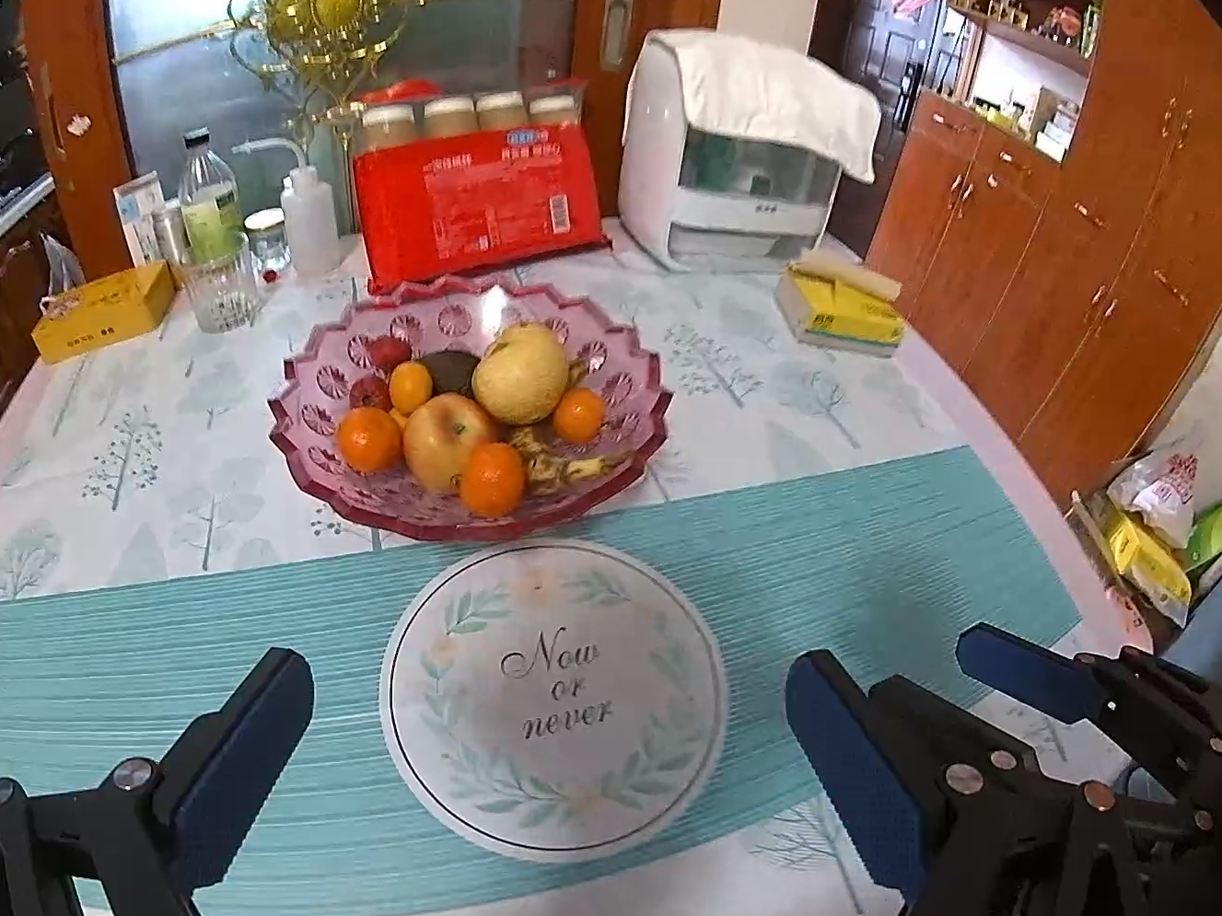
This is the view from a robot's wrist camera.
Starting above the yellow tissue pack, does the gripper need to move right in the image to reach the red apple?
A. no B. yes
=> A.
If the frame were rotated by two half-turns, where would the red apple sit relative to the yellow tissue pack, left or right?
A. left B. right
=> A.
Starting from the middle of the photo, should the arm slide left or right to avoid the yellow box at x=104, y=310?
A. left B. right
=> B.
